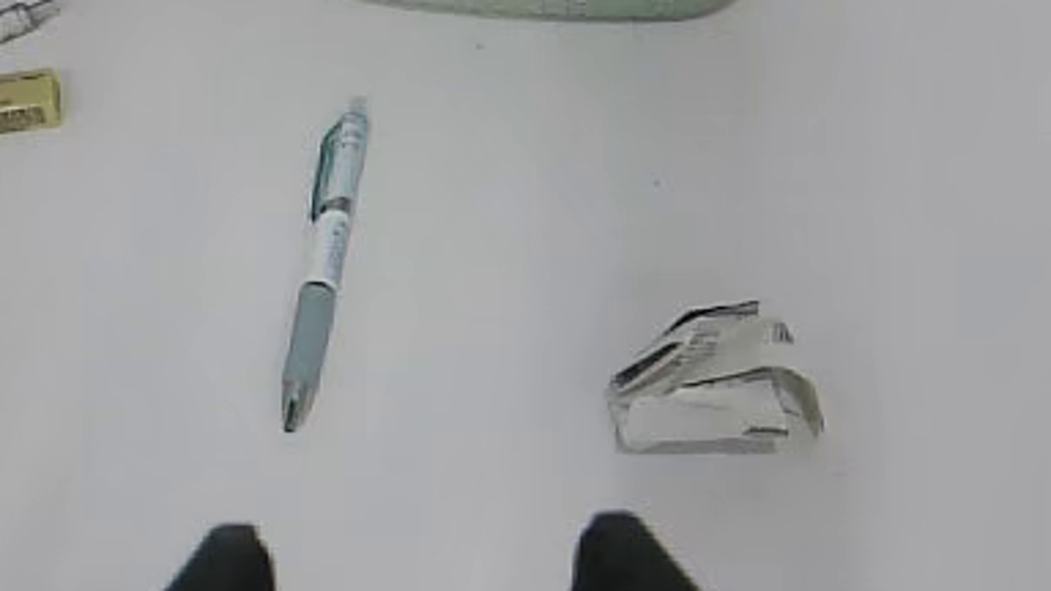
### teleop here, will the waste paper fit between the pads at 30 mm open?
No.

### In three-dimensional space, how far apart are the waste paper located at [712, 387] and the blue pen located at [327, 255]? Use a full sentence.
distance from the waste paper to the blue pen is roughly 130 mm

### Please report the distance between the lens and the blue pen. Use a full sentence.
The range from the camera to the blue pen is 436 mm.

